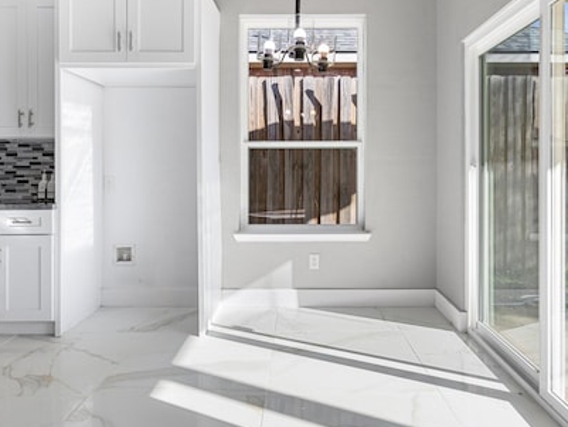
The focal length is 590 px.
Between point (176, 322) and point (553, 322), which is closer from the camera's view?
point (553, 322)

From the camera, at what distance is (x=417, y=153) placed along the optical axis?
4.63 meters

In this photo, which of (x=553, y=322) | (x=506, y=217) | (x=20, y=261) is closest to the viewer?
(x=553, y=322)

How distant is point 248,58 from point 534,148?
2.51m

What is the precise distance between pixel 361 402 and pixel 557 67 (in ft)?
5.85

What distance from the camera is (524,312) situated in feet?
10.3

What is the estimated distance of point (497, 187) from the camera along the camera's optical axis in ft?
11.5

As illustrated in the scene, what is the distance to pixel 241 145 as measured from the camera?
4682mm

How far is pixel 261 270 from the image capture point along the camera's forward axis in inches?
186

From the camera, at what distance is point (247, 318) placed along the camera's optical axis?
4399 mm

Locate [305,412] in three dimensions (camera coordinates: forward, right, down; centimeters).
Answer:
(272, 10, 89)

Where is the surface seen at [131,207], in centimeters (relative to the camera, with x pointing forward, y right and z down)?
(479, -122, -5)

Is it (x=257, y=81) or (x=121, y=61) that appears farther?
(x=257, y=81)

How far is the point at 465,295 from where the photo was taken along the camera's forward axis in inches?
155

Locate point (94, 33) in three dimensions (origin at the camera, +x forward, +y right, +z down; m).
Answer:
(3.89, -1.25, -1.19)

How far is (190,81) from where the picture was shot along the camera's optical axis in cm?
445

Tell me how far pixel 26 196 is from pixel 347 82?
8.77ft

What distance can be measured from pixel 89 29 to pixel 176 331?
2.10 metres

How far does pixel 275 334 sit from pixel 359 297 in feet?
3.21

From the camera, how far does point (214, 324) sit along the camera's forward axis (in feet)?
13.9

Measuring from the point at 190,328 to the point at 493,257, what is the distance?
2080 millimetres

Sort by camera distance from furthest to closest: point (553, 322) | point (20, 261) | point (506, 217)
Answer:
point (20, 261) → point (506, 217) → point (553, 322)

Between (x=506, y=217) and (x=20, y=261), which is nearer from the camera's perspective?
(x=506, y=217)
